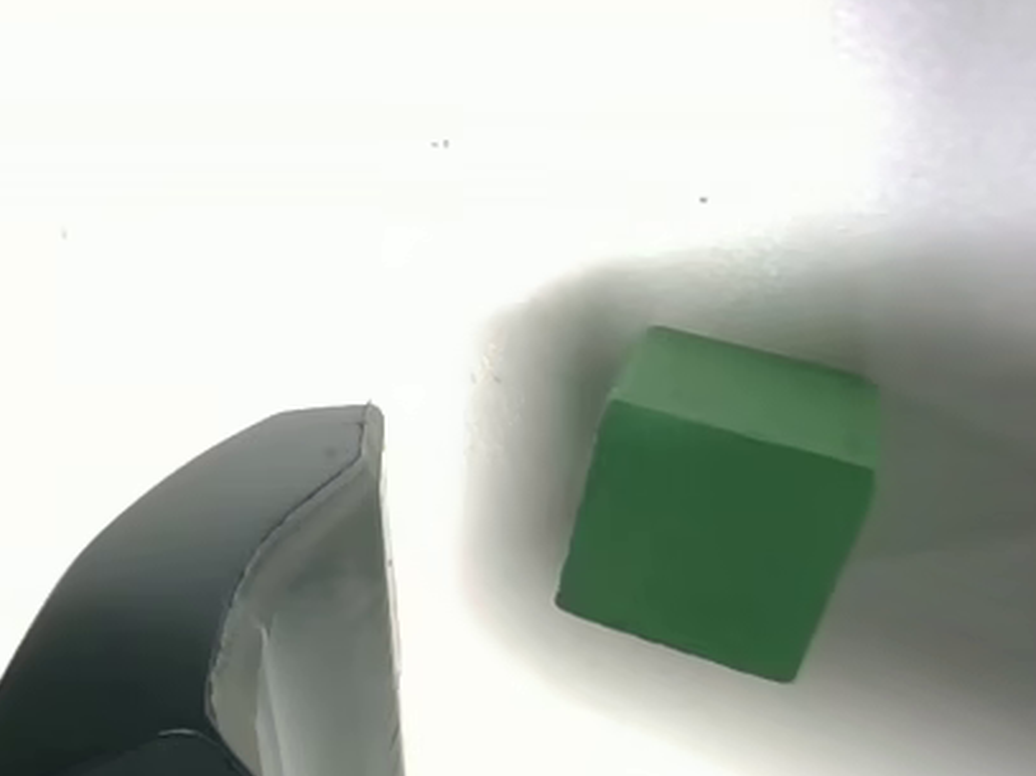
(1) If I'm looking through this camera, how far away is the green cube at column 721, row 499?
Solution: 14.8 centimetres from the camera.
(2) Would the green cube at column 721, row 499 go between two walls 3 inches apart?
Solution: yes
